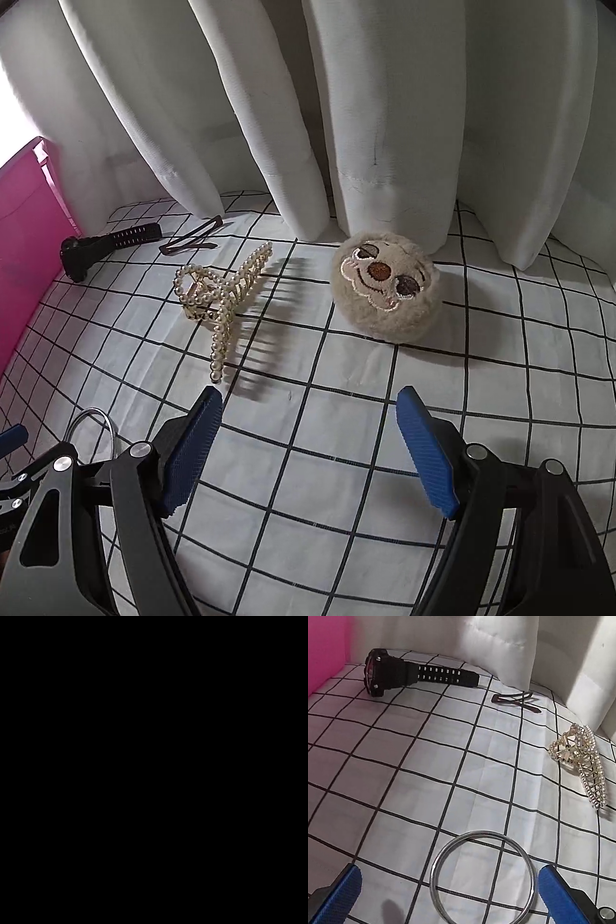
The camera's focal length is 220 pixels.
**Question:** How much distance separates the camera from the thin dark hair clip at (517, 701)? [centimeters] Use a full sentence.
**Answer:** The thin dark hair clip at (517, 701) is at a depth of 26.7 centimetres.

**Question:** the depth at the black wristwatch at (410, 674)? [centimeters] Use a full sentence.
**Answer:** The photo places the black wristwatch at (410, 674) at a depth of 21.1 centimetres.

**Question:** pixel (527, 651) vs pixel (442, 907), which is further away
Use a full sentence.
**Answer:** Comparing how far pixel (527, 651) and pixel (442, 907) are from the camera, the farther is pixel (527, 651).

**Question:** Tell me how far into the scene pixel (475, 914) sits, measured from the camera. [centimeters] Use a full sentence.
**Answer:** The distance from the camera to pixel (475, 914) comes out to 11.7 centimetres.

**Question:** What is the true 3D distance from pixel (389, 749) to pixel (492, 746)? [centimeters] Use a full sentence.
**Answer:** The estimated distance from pixel (492, 746) to pixel (389, 749) is 9.3 centimetres.

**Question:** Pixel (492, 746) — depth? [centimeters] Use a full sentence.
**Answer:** Pixel (492, 746) appears at a camera distance of 20.8 centimetres.

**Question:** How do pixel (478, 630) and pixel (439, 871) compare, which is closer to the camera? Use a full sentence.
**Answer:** Comparing how far pixel (478, 630) and pixel (439, 871) are from the camera, the nearer is pixel (439, 871).

